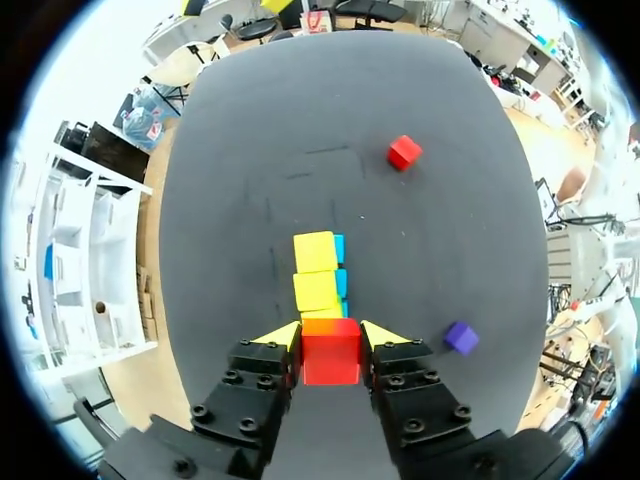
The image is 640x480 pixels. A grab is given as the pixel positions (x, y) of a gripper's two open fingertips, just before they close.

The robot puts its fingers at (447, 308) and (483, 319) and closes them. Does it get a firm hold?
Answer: No

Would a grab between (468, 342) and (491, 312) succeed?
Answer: No

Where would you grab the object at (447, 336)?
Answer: [[444, 352], [470, 322]]

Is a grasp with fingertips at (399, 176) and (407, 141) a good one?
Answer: Yes

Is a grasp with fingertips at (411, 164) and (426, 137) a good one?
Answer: No

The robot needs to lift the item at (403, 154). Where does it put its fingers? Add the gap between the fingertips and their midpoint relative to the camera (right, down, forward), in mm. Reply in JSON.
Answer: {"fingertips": [[382, 146], [421, 169]], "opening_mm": 60, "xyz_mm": [96, -116, 251]}

